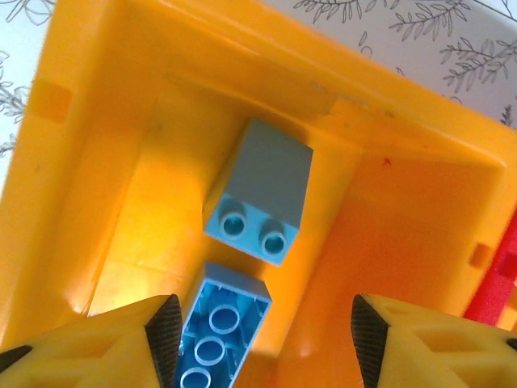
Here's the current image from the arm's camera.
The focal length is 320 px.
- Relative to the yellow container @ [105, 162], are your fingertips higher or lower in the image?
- In the image, the fingertips appear lower than the yellow container @ [105, 162].
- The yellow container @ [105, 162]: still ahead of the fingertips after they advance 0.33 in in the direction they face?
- yes
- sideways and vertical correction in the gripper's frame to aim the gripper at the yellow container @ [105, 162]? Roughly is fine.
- Go 5 cm left and 4 cm up.
